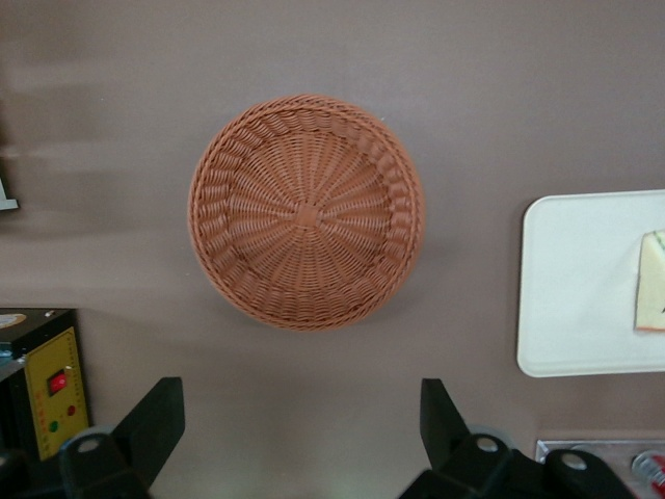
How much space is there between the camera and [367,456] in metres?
0.64

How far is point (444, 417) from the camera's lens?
0.12m

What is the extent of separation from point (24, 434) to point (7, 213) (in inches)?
11.62

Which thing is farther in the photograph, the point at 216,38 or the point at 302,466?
the point at 302,466

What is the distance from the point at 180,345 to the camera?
599 mm

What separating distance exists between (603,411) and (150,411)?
704 mm

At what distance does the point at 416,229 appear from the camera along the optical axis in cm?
49.7

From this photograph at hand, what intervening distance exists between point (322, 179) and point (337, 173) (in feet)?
0.07

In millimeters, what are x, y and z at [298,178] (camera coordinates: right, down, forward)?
(-48, -101, 529)

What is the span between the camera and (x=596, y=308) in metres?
0.58

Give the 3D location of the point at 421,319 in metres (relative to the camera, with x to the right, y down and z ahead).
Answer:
(0.125, 0.094, 0.585)

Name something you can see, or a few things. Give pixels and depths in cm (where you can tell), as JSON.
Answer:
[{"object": "sandwich", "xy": [653, 297]}, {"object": "tray", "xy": [577, 290], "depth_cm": 57.0}, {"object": "empty basket", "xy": [306, 212], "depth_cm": 53.9}]

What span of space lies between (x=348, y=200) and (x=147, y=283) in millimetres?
313

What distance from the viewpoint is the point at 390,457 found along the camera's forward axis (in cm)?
63.5

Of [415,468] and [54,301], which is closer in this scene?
[54,301]

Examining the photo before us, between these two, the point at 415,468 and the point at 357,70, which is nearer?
the point at 357,70

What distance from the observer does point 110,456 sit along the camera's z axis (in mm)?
100

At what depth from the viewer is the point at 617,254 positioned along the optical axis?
21.97 inches
